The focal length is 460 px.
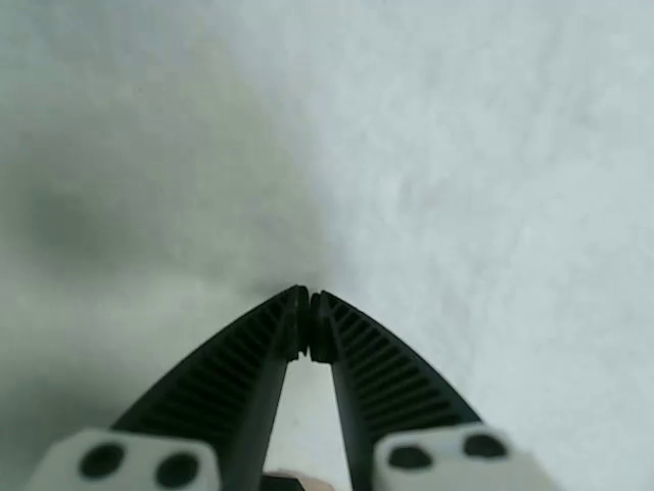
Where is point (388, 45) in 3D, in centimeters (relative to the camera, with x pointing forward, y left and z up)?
(10.9, -1.6, 4.5)

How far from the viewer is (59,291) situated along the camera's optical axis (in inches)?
5.45

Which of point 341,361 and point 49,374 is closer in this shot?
point 341,361

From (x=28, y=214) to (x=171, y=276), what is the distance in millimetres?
42

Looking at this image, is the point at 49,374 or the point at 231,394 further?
the point at 49,374

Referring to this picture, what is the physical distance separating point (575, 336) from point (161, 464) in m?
0.134

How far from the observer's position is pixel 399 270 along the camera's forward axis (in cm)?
13.4

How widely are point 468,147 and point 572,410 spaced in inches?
4.23

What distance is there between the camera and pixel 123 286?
137mm

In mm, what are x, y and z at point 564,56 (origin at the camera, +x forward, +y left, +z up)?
(110, -57, 43)

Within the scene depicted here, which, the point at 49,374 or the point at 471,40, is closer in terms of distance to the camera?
the point at 471,40

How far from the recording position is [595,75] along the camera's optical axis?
0.112m

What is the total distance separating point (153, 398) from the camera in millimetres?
88

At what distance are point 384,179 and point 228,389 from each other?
65mm

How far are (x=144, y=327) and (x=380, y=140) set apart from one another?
90 mm

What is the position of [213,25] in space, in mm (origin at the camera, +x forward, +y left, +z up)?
(108, 25, 50)

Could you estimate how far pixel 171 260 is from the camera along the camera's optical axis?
13.3cm

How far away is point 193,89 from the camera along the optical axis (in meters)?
0.114

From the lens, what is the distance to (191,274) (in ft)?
0.442

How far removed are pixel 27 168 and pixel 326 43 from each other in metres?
0.085

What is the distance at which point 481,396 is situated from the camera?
160 millimetres
